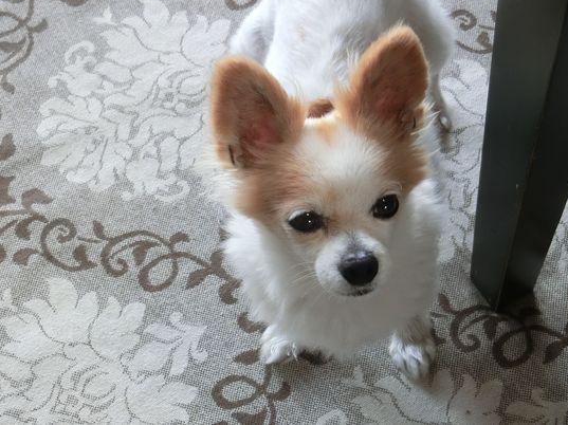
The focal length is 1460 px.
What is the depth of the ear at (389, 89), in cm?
96.5
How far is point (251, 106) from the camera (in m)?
0.941
